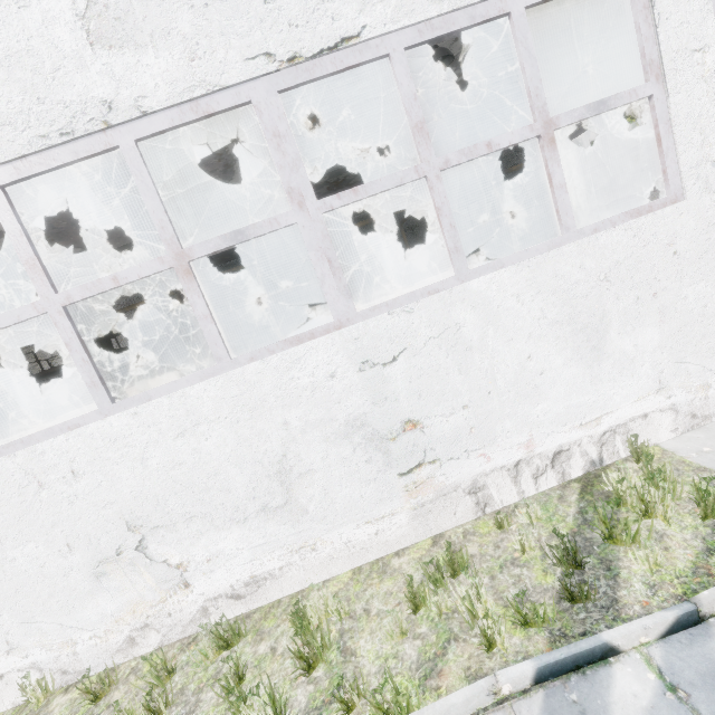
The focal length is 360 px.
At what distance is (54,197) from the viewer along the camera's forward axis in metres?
7.54

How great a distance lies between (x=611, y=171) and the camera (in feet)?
34.1

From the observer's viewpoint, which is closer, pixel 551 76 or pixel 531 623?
pixel 531 623

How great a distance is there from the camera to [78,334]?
3600 millimetres

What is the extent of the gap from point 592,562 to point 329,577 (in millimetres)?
2759

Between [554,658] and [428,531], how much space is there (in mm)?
1818

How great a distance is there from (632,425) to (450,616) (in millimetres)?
3125

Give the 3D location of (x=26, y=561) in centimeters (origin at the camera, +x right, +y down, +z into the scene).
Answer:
(-354, 218, 382)

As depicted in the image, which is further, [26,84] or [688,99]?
[688,99]

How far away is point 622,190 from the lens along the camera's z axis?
26344 millimetres

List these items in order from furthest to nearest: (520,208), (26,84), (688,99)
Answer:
(520,208) → (688,99) → (26,84)

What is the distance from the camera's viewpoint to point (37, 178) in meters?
3.40

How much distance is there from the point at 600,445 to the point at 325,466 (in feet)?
10.9

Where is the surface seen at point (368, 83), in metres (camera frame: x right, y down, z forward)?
(0.23, -5.86, 7.64)

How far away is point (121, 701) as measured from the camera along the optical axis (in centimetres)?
363

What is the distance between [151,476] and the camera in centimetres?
382

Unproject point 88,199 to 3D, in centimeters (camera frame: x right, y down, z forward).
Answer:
(-612, -360, 814)

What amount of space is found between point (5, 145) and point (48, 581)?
4.39 metres

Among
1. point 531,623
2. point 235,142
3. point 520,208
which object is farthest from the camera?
point 520,208

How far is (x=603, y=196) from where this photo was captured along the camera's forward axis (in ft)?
86.3

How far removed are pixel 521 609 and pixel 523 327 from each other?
271 centimetres

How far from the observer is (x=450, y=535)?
13.7 ft

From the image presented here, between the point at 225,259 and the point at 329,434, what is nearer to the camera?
the point at 329,434
